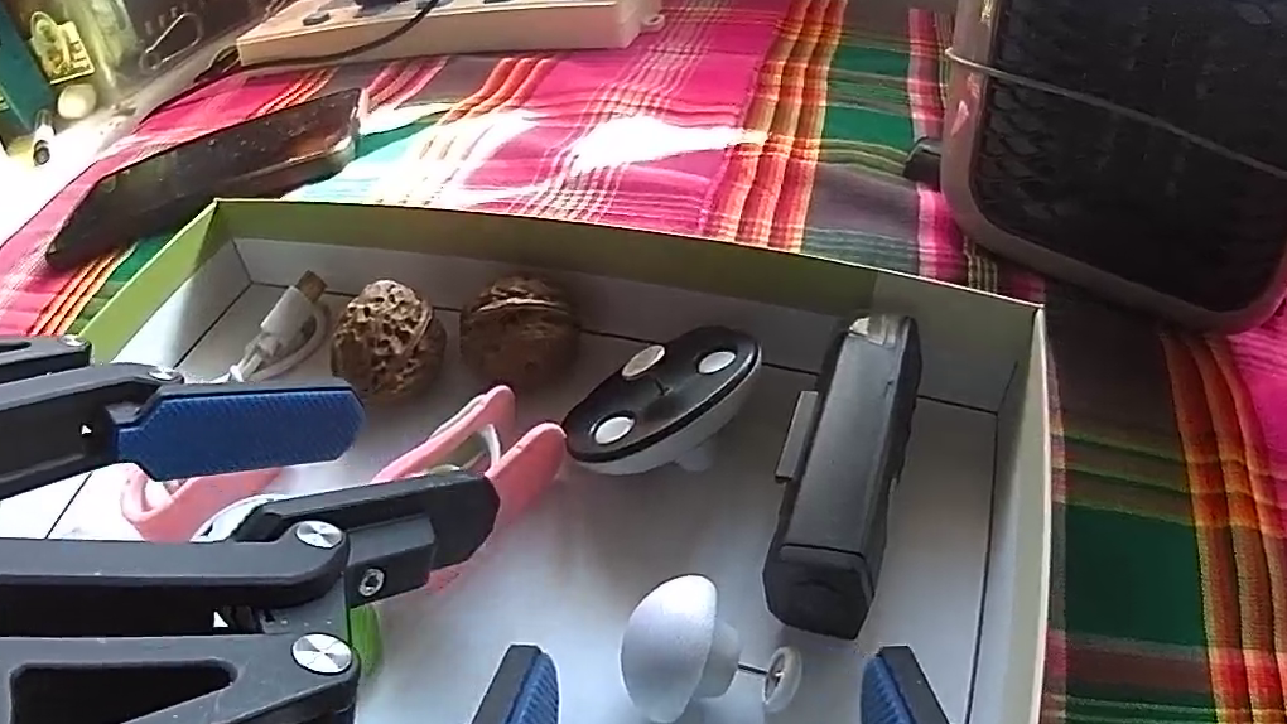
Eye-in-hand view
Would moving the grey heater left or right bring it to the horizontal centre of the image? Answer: left
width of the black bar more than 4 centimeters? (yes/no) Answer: no
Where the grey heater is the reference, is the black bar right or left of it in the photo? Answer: left
